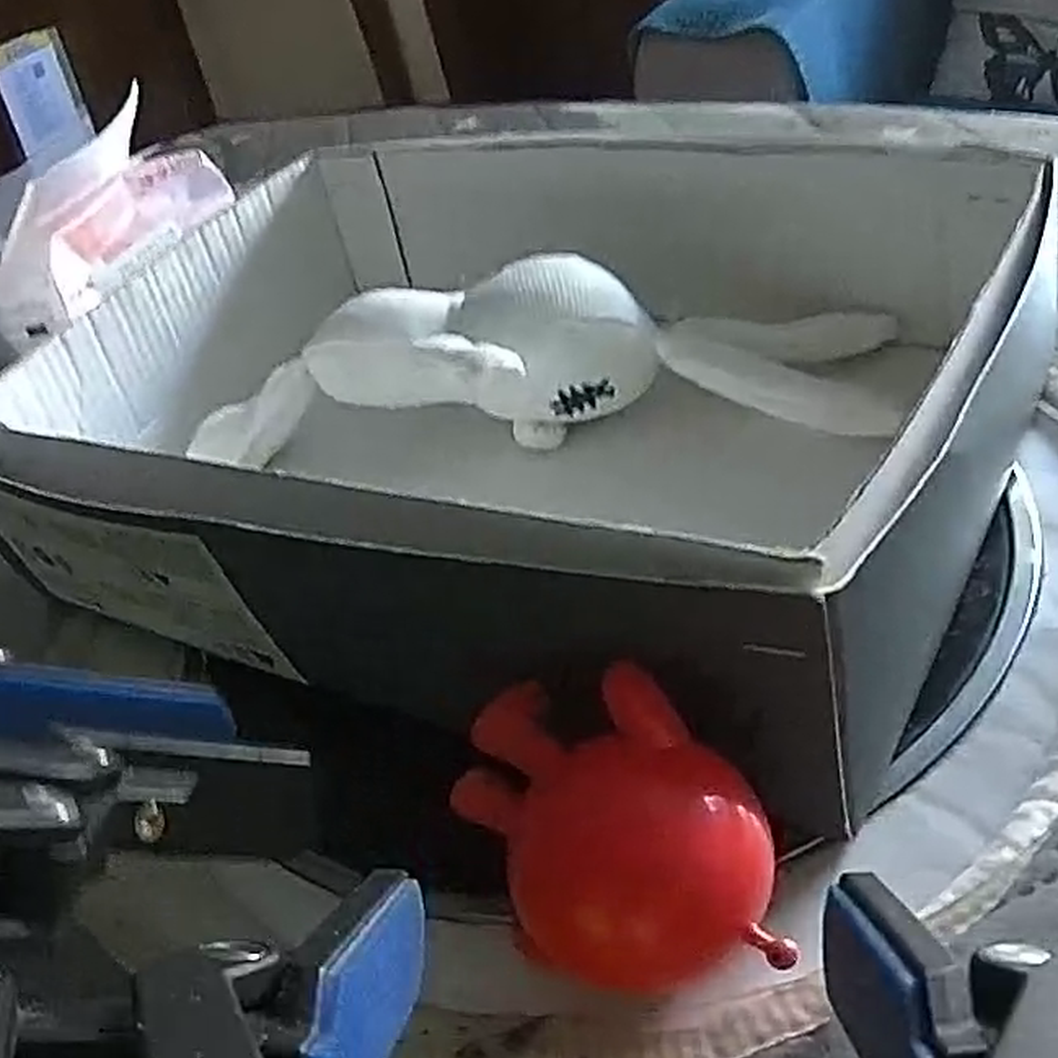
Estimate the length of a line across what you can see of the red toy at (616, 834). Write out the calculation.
Actual size ≈ 5.0 cm
Edges: (592, 732), (655, 1000)
Size in pixels = √((655 - 592)² + (1000 - 732)²) = 275 px
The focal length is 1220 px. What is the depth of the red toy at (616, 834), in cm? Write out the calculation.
Distance = focal length · actual size / size in pixels = 1220 · 5.0 / 275 = 22.2 cm
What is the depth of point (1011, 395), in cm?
27.1
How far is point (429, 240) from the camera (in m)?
0.432
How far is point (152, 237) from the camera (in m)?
0.512
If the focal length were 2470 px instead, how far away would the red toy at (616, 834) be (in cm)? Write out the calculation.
Distance = focal length · actual size / size in pixels = 2470 · 5.0 / 275 = 44.9 cm
